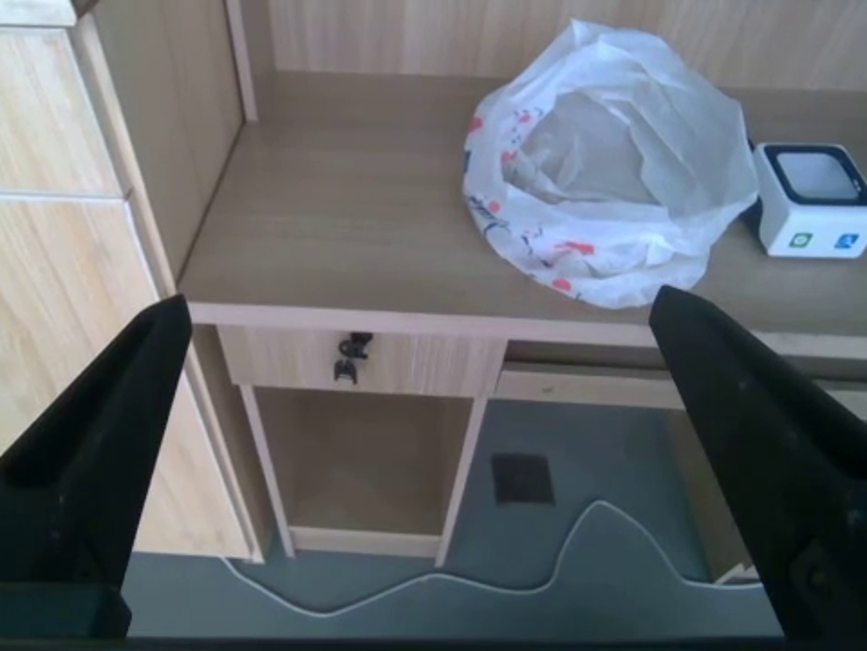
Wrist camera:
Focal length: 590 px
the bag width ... 26.5 cm.
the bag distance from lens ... 67.1 cm.
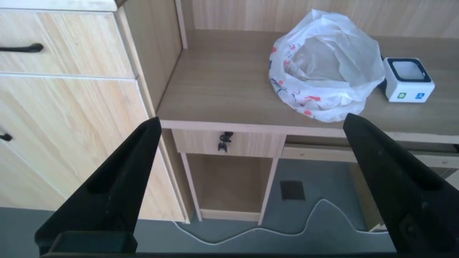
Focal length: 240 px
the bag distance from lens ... 67.9 cm.
